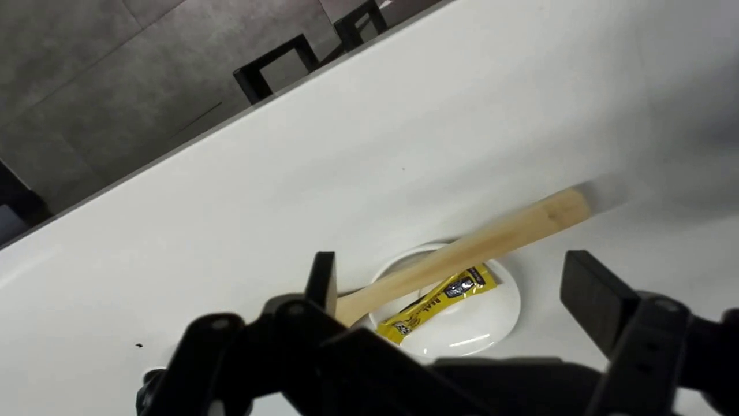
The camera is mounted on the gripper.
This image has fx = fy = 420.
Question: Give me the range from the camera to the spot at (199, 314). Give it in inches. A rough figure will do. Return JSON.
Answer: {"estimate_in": 16}

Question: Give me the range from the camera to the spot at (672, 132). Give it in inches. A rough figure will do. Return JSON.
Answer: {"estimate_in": 10}

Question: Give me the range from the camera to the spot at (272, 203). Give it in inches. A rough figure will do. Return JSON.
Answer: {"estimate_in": 13}

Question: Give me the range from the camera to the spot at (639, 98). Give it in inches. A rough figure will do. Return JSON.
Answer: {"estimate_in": 10}

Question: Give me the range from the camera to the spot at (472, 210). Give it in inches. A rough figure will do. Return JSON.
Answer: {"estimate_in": 12}

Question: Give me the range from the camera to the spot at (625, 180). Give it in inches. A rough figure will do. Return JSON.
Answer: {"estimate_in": 11}

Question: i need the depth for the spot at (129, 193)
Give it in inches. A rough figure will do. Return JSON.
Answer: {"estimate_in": 14}

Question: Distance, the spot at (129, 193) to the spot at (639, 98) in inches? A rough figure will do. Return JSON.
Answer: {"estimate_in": 15}

